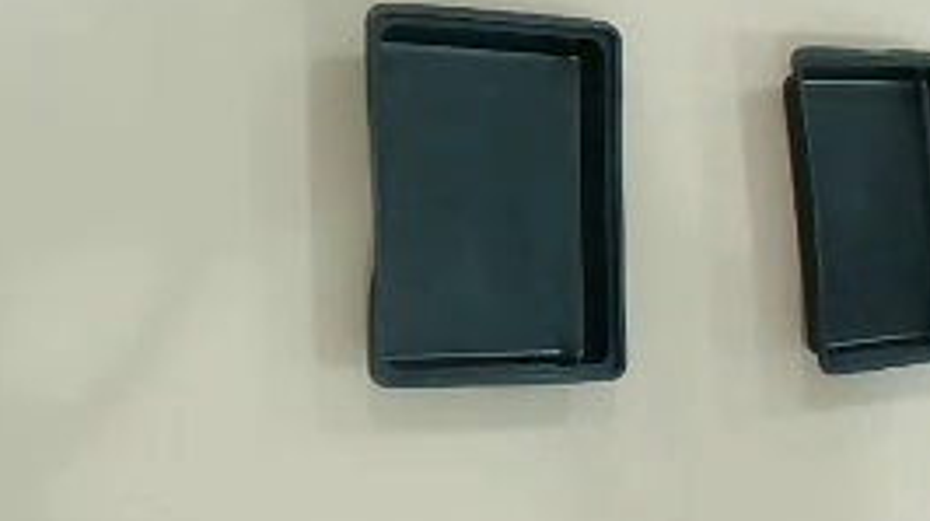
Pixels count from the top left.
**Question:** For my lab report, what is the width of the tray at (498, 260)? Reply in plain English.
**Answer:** Maybe 5.1 inches.

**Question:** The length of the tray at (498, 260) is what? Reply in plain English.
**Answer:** I make the tray at (498, 260) about 7.5 inches.

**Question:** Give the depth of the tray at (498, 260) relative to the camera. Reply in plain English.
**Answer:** 26.0 inches from the camera.

